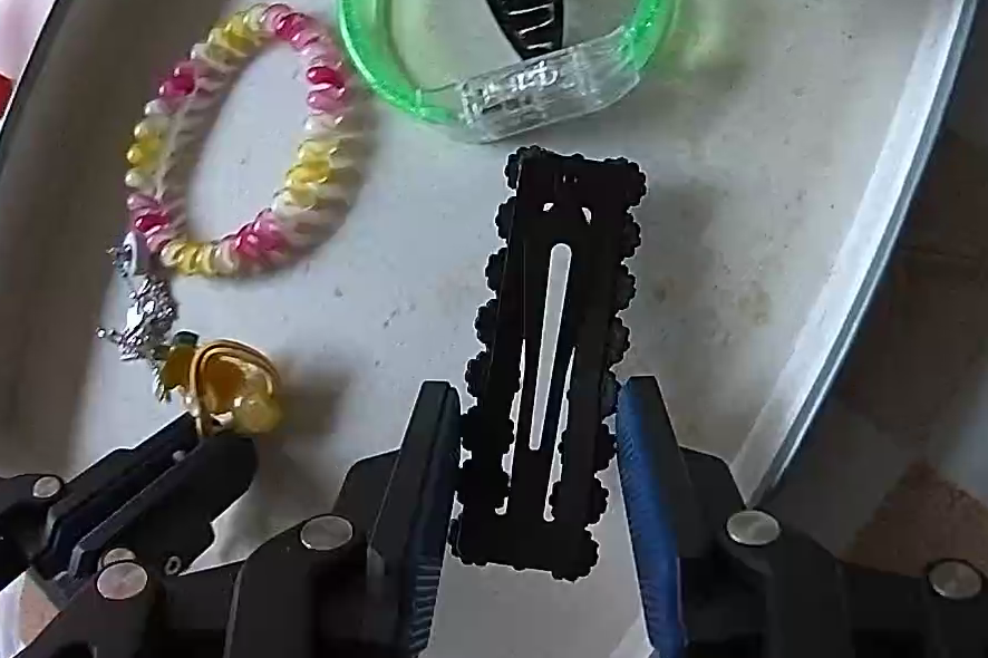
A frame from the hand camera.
Keeping the silver charm visible while masking the black scalloped snap clip, from which side of the image should a card slide in: left or right? -> right
Should I advise someone starting from the silver charm to search to the right in the image for the black scalloped snap clip? -> yes
